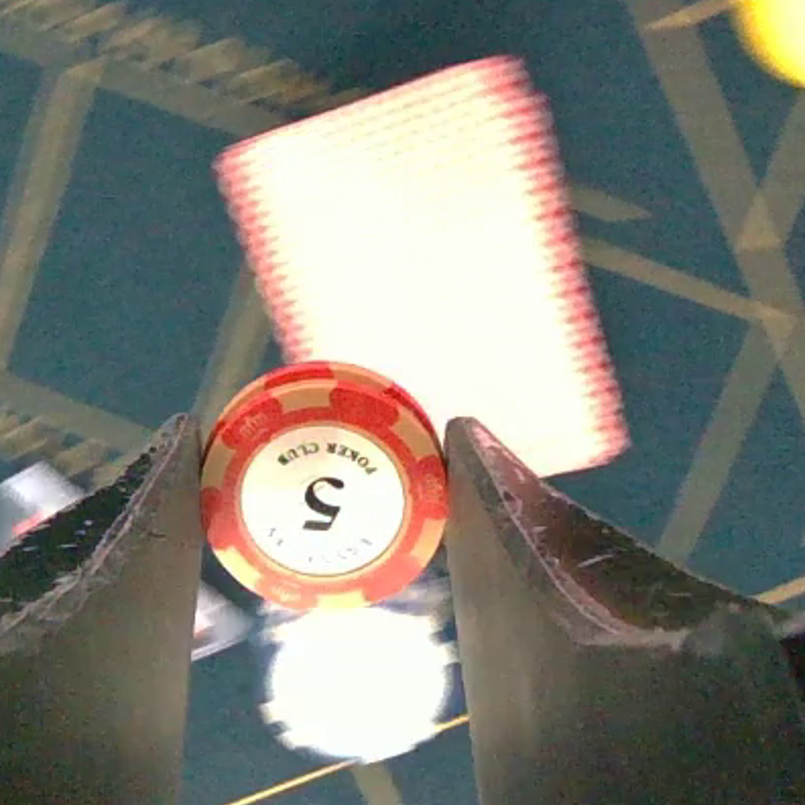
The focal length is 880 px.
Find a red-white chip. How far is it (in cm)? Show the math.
Position in the image: (324, 472)
Opposite edges: (318, 362), (330, 605)
Apparent span = √((330 - 318)² + (605 - 362)²) = 243 px
Physical span ≈ 3.9 cm
Depth = focal length · physical span / apparent span = 880 · 3.9 / 243 = 14.1 cm
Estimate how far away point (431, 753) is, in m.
0.238
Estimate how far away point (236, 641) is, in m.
0.233
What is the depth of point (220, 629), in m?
0.232
